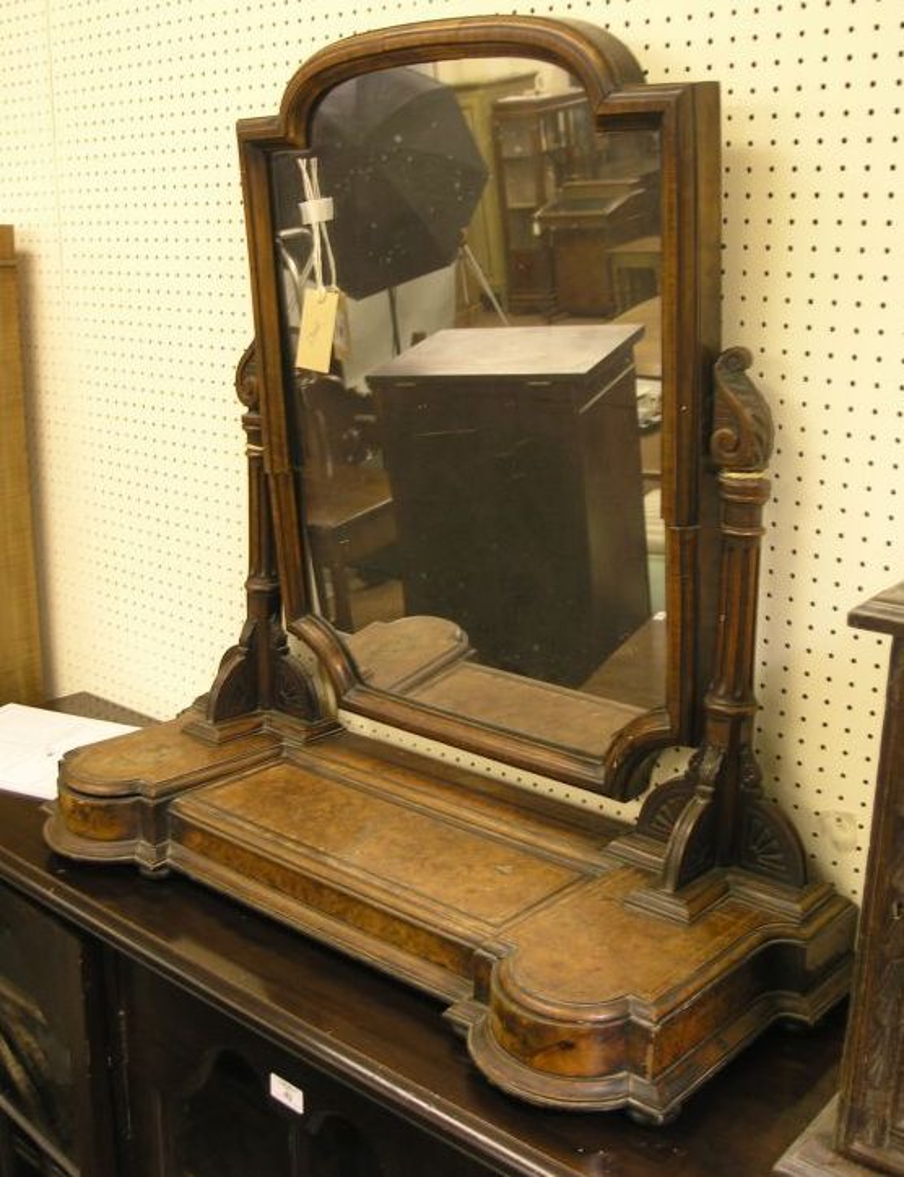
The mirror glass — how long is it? 1.7ft
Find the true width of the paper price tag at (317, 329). 0.1ft
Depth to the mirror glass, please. 5.4ft
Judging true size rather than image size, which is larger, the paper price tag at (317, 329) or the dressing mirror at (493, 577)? The dressing mirror
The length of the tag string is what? 0.4ft
